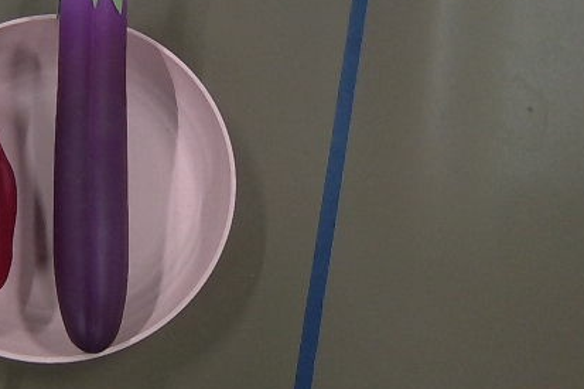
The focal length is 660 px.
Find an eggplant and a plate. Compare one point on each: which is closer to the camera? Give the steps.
Eggplant: at (89, 146), depth ≈ 34.9 cm
Plate: at (180, 147), depth ≈ 39.6 cm
Compare the depths: 34.9 < 39.6
Answer: eggplant
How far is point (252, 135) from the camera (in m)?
0.41
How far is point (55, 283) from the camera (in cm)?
34.9
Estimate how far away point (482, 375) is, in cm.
38.9
